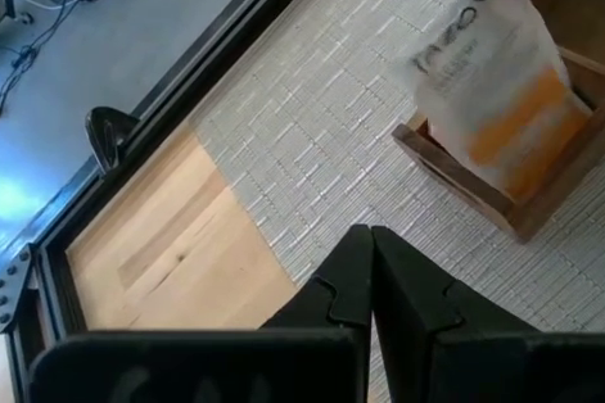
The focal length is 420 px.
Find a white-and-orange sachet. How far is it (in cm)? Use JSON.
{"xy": [499, 94], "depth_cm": 18.1}
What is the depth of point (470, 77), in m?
0.175
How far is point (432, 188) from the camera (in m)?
0.257
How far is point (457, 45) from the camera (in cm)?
16.8
